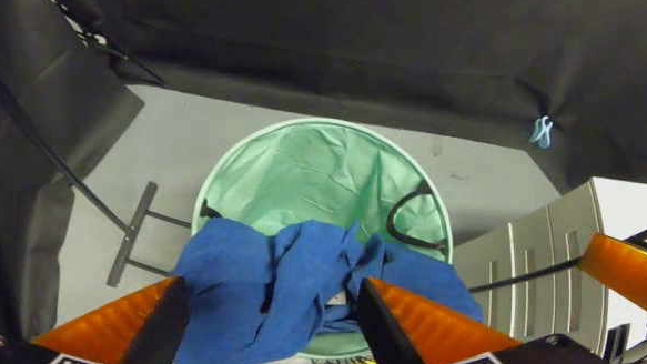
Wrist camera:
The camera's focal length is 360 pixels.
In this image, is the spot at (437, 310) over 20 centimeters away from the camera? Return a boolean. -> False
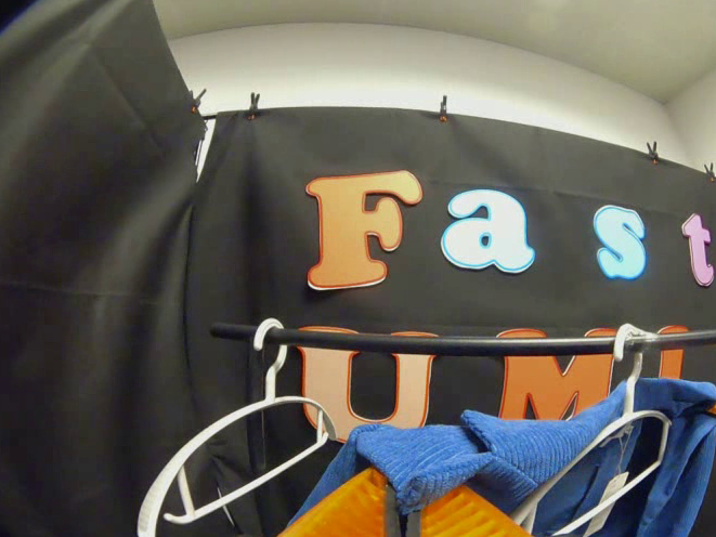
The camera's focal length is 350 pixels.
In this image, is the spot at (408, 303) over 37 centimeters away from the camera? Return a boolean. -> True
